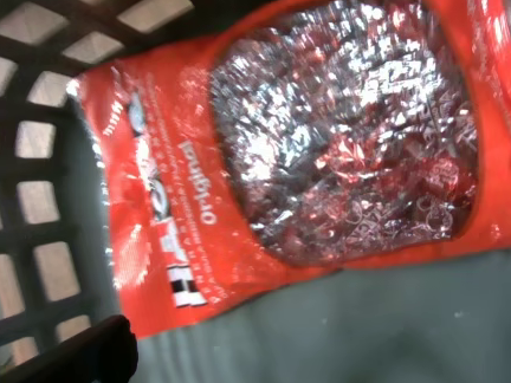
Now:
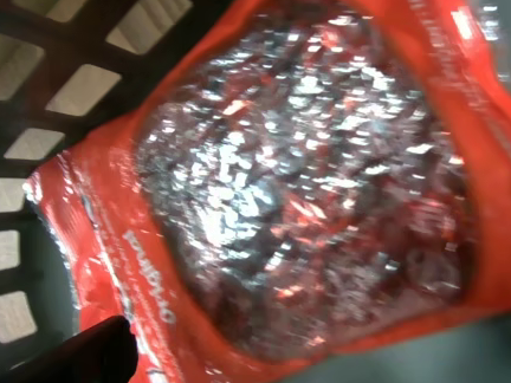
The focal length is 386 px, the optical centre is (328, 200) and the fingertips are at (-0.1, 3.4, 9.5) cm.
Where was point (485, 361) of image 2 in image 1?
[453, 292]
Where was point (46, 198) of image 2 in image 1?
[90, 100]
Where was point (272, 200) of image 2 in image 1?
[324, 137]
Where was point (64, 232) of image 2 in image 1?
[103, 134]
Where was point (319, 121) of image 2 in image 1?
[377, 82]
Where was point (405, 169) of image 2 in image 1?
[433, 133]
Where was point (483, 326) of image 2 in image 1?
[456, 266]
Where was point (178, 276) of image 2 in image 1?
[227, 185]
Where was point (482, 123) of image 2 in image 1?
[499, 110]
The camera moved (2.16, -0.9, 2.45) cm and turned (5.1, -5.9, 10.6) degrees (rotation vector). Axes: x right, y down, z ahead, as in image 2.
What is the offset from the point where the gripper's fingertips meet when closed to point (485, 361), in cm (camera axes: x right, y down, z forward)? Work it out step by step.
Same point in image 1: (453, 292)
Lens distortion: small
Without the rotation = (453, 292) rotated by (-5.1, 5.9, -10.6) degrees = (521, 303)
Disparity in y = 303 - 361 = -58 px
Pixels from centre = 303 - 200 = 103 px
Depth = (focal length * move down - pixels from centre * move ahead) / disparity = (386 * (-0.9) - 103 * 2.45) / (-58) = (-347.4 - 252.35) / (-58) = -599.75 / (-58) = 10.3 cm
Right of the camera = (x - centre x) * depth / focal length = (485 - 328) * 10.3 / 386 = 4.2 cm
Down from the camera = (y - centre y) * depth / focal length = (361 - 200) * 10.3 / 386 = 4.3 cm
From the fingertips = (right, down, depth) - fingertips = (4.2, 4.3, 10.3) - (-0.1, 3.4, 9.5) = (4.3, 0.9, 0.8) cm
Between the fingers? maybe
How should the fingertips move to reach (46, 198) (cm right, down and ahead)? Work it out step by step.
Same point in image 1: (90, 100)
Lens distortion: small
Without the rotation = (90, 100) rotated by (-5.1, 5.9, -10.6) degrees = (134, 179)
Disparity in x = 134 - 46 = 88 px
Pixels from centre = 134 - 328 = -194 px
Depth = (focal length * move right - pixels from centre * move ahead) / disparity = (386 * 2.16 - (-194) * 2.45) / 88 = (833.76 - (-475.3)) / 88 = 1309.06 / 88 = 14.9 cm
Right of the camera = (x - centre x) * depth / focal length = (46 - 328) * 14.9 / 386 = -10.9 cm
Down from the camera = (y - centre y) * depth / focal length = (198 - 200) * 14.9 / 386 = -0.1 cm
From the fingertips = (right, down, depth) - fingertips = (-10.9, -0.1, 14.9) - (-0.1, 3.4, 9.5) = (-10.8, -3.5, 5.4) cm
Between the fingers? no
